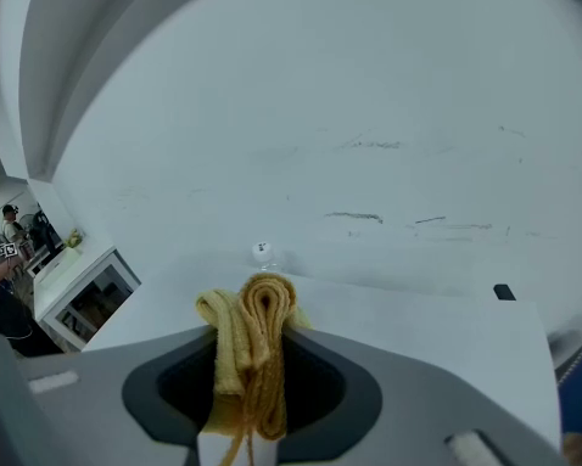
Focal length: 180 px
Prompt: whether the cloth at (250, 332) is farther from the viewer than the spot at (157, 215)
Response: no

Prompt: What distance is there between the spot at (270, 374) and the cloth at (250, 332) in inches? A rough figure will do. Spell it out.
Response: one inch

Prompt: Give me the depth of the spot at (171, 121). [inches] A rough figure will do. Spell it out.
Response: ten inches

Prompt: Checking: how far is the spot at (115, 282) from my camera right now in inches? A rough figure will do. Spell it out.
Response: fifty-four inches

